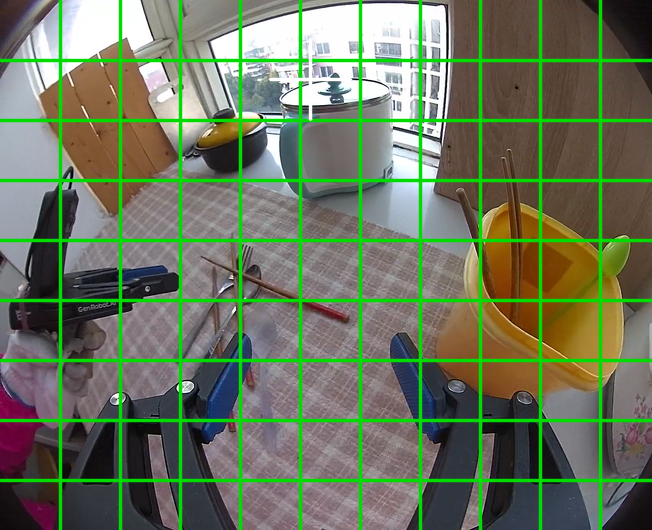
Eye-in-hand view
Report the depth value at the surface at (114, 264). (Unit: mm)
387

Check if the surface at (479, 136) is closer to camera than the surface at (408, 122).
Yes.

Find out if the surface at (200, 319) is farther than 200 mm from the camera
Yes.

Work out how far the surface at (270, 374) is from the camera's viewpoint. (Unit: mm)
242

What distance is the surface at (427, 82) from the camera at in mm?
331

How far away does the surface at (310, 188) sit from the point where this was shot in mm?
343

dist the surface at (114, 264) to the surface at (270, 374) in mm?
420

